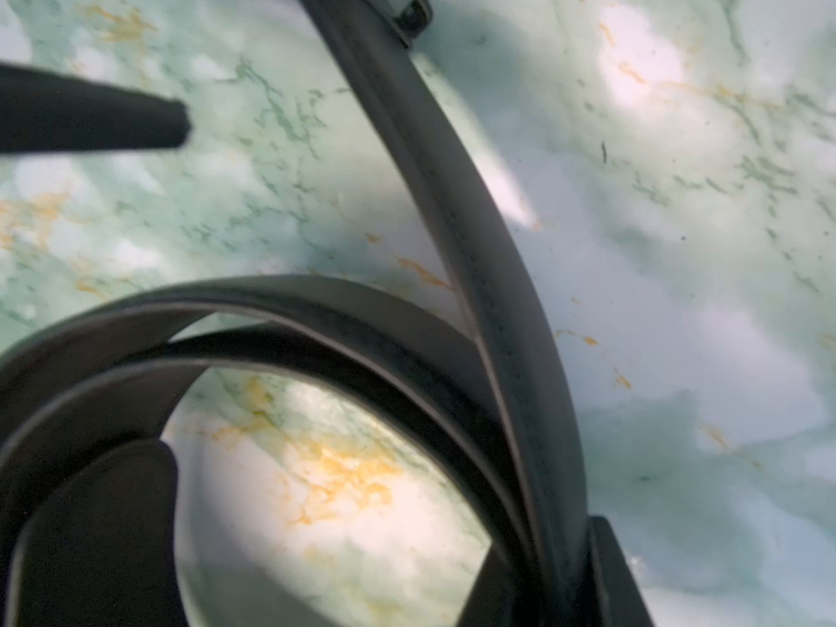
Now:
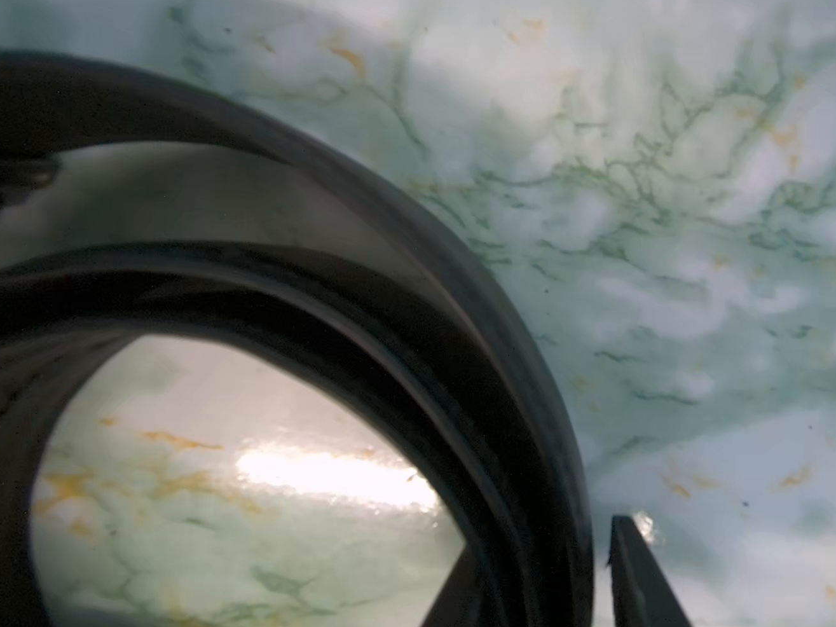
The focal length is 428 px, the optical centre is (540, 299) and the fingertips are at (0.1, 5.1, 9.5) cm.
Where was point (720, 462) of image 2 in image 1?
out of view
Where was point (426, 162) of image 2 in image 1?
[741, 70]
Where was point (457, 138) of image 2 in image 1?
[780, 53]
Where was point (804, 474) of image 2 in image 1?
out of view
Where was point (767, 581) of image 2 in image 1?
out of view
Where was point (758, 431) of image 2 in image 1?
out of view
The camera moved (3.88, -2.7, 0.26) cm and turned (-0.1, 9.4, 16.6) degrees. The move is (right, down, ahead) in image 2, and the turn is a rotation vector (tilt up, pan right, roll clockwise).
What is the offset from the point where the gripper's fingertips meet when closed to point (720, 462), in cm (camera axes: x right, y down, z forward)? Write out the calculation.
In image 1: out of view, so can't triangulate
Estimated depth ≈ 10.6 cm
Right of the camera ≈ 4.4 cm
Down from the camera ≈ 3.8 cm
Offset = (right, down, depth) - fingertips = (4.4, 3.8, 10.6) - (0.1, 5.1, 9.5) = (4.3, -1.3, 1.1) cm
Between the fingers? no
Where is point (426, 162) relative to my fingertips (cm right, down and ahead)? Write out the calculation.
In image 1: (741, 70)
Lens distortion: small
Without the rotation = (741, 70) rotated by (0.1, -9.4, -16.6) degrees = (593, 44)
Shift in x = 593 - 426 = 167 px
Pixels from centre = 593 - 540 = 53 px
Depth = (focal length × move right - pixels from centre × move ahead) / shift = (428 × 3.88 - 53 × 0.26) / 167 = (1660.64 - 13.78) / 167 = 1646.86 / 167 = 9.9 cm
Right of the camera ≈ -2.6 cm
Down from the camera ≈ -3.0 cm
Offset = (right, down, depth) - fingertips = (-2.6, -3.0, 9.9) - (0.1, 5.1, 9.5) = (-2.7, -8.1, 0.4) cm
Between the fingers? no
